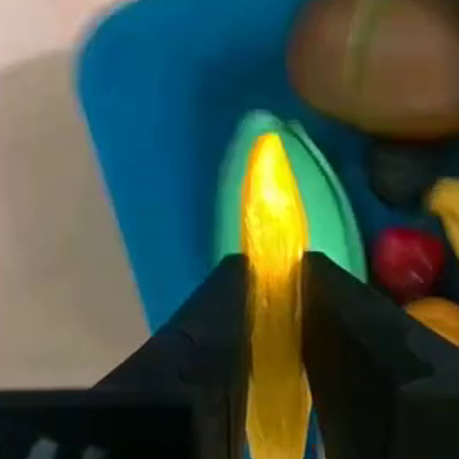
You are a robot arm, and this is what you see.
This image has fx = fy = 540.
Question: In image coordinates where x increases rightward, what sign, negative or positive, does the horizontal displacement from the red berry at (x=404, y=260) to the green pepper at (x=327, y=223) have?
Answer: negative

Question: If you pan a magnifier downward starting at the photo's top edge, which of the brown kiwi at (x=394, y=49) or the dark berry at (x=402, y=176) does it pass over first?
Answer: the brown kiwi

Question: If you slide a card upward over the picture from the bottom, which of the brown kiwi at (x=394, y=49) or the dark berry at (x=402, y=176) disappears sooner?
Answer: the dark berry

Question: If this image were split down the middle into two tiles, which tile would hold the red berry at (x=404, y=260), left or right?
Answer: right

Question: Is pulling the dark berry at (x=402, y=176) to the left in the photo a way to move it away from the green pepper at (x=327, y=223)?
Answer: no

